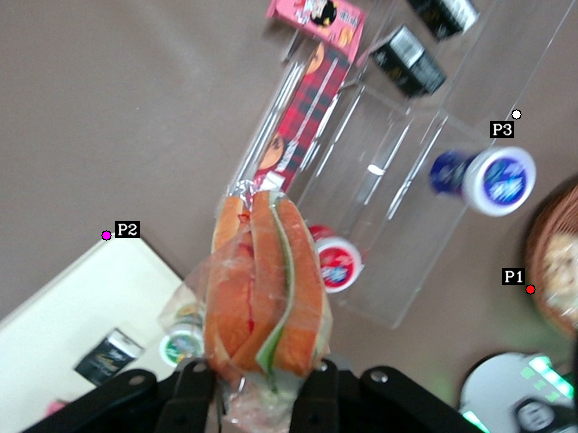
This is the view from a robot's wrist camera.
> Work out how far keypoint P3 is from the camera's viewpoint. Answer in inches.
approx. 20.6 inches
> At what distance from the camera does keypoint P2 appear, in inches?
approx. 18.7 inches
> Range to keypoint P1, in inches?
approx. 23.0 inches
